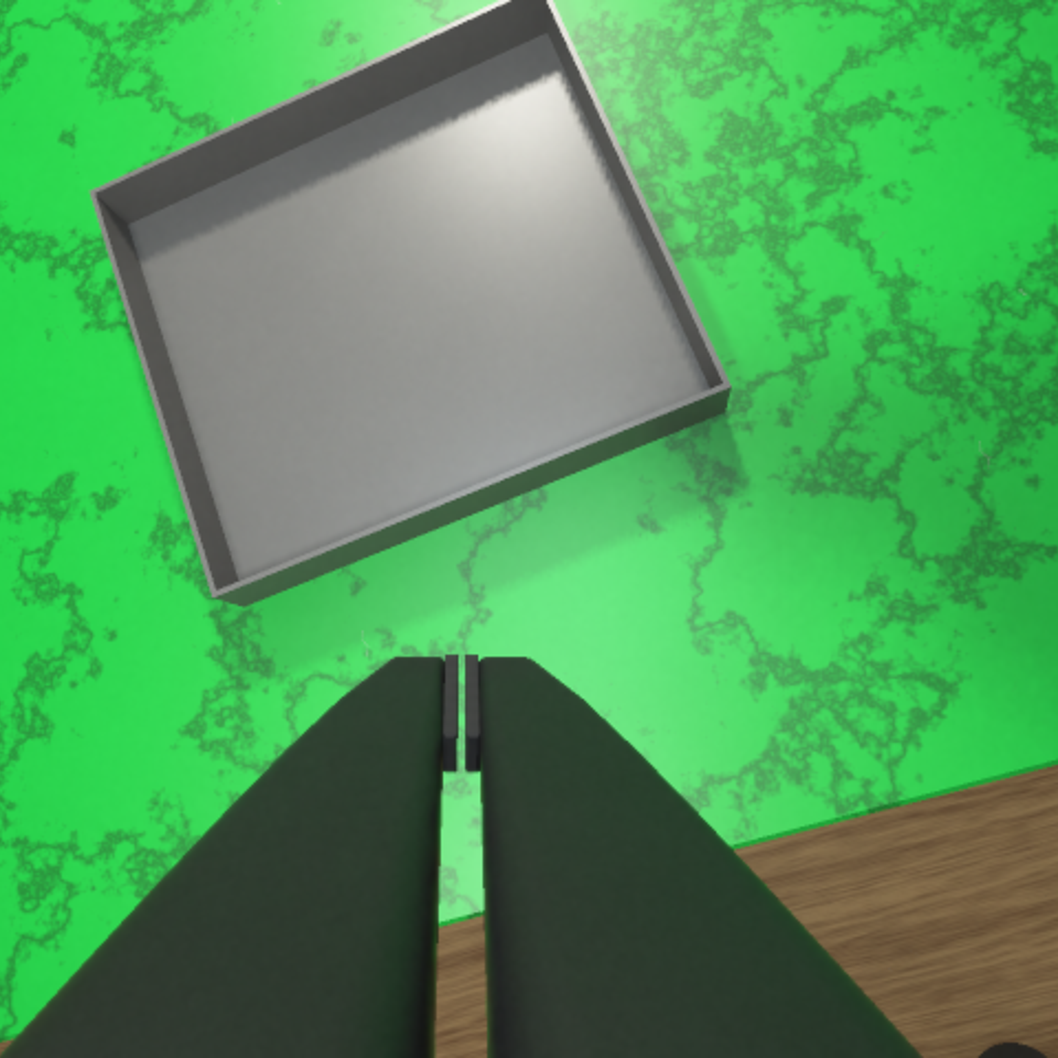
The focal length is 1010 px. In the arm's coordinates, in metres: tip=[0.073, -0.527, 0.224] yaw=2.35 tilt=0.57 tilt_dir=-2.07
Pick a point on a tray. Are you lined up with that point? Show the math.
Tray: pixel (402, 303)
Where the gripper would land: (591, 706)
Error right in the image ≈ -0.077 m
Error up in the image ≈ 0.170 m
Image right, in the arm's axes = (cos(yaw), sin(yaw)) = (cos(2.35), sin(2.35)) = (-0.703, 0.711)
Image up, in the arm's axes = (-sin(yaw), cos(yaw)) = (-0.711, -0.703)
Move = error right × image right + error up × image up = -0.077 × (-0.703, 0.711) + 0.170 × (-0.711, -0.703) = (-0.067, -0.174) m
Goal = tip + move = (0.073, -0.527) + (-0.067, -0.174) = (0.006, -0.701) m
Length of the move = √((-0.067)² + (-0.174)²) = 0.186 m
Lined up (within 0.02 m)? 0.186 ≥ 0.02, so no
